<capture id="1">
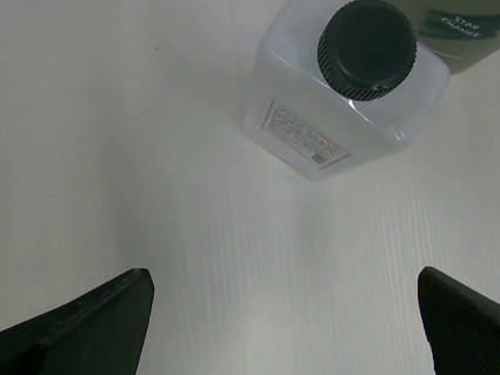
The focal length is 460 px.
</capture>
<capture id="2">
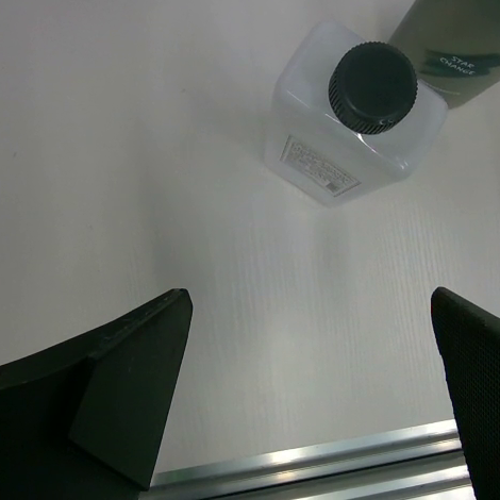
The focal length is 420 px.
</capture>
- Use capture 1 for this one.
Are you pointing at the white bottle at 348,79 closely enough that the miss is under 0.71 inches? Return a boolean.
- false
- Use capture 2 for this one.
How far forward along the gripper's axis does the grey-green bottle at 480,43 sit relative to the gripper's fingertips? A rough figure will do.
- Ignoring sideways offset, the grey-green bottle at 480,43 is ahead of the fingertips along the gripper's pointing direction by 7 inches.
